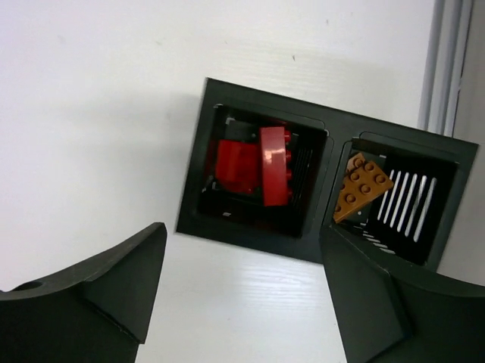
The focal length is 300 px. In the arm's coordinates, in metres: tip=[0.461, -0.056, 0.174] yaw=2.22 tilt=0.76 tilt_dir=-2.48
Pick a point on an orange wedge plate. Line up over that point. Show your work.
Orange wedge plate: pixel (362, 185)
Spot straight below the gripper: (245, 194)
Error right in the image ≈ 0.108 m
Error up in the image ≈ 0.008 m
Image right, in the arm's axes = (cos(yaw), sin(yaw)) = (cos(2.22), sin(2.22)) = (-0.605, 0.797)
Image up, in the arm's axes = (-sin(yaw), cos(yaw)) = (-0.797, -0.605)
Move = error right * image right + error up * image up = 0.108 * (-0.605, 0.797) + 0.008 * (-0.797, -0.605) = (-0.072, 0.081) m
Target = tip + move = (0.461, -0.056) + (-0.072, 0.081) = (0.389, 0.025) m
Distance to move = sqrt((-0.072)^2 + 0.081^2) = 0.108 m
Lined up before moving (within 0.02 m)? 0.108 >= 0.02, so no
